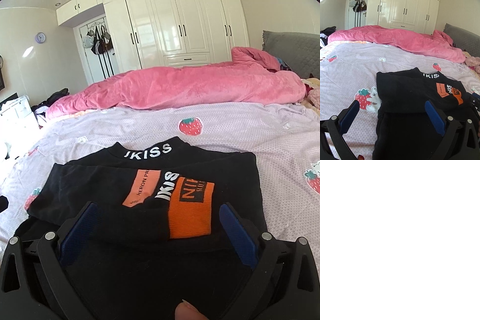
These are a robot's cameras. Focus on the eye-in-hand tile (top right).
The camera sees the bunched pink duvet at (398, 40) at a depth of 54.7cm.
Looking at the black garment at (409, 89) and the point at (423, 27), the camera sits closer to the black garment at (409, 89).
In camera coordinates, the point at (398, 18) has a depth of 199.3cm.
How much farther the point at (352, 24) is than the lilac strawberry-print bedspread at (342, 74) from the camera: 192.4cm.
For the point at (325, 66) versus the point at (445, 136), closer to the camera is the point at (445, 136).
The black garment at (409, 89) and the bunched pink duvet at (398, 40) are 45.3cm apart.
